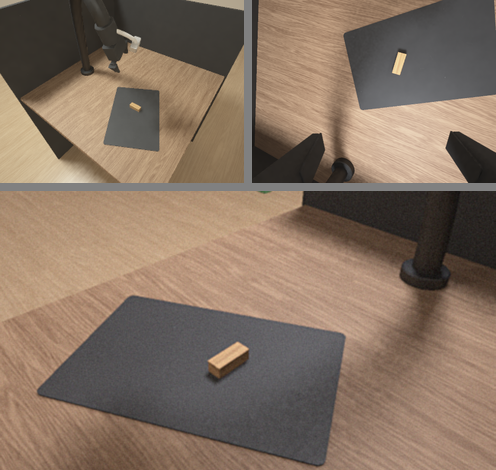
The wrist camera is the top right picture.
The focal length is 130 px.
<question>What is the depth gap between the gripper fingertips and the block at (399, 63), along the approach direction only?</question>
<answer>10.8 inches.</answer>
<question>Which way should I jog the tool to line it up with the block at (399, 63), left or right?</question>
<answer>Right.</answer>
